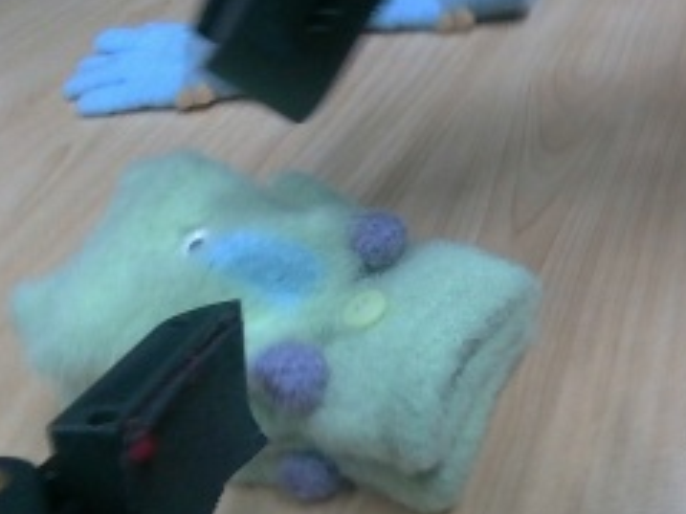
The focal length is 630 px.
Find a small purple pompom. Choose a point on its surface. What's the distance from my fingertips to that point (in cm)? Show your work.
Where the fingertips would meet: pixel (469, 363), depth ≈ 11.4 cm
Small purple pompom: pixel (380, 231), depth ≈ 14.8 cm
Ahead = object depth - fingertip depth = 14.8 - 11.4 = 3.4 cm
Right of the fingertips ≈ -1.8 cm
Down from the fingertips ≈ -2.9 cm
Total distance = √(ahead² + right² + down²) = √(3.4² + (-1.8)² + (-2.9)²) = 4.8 cm
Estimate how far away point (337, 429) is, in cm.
13.3
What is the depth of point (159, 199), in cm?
15.5
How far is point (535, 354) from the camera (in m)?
0.170
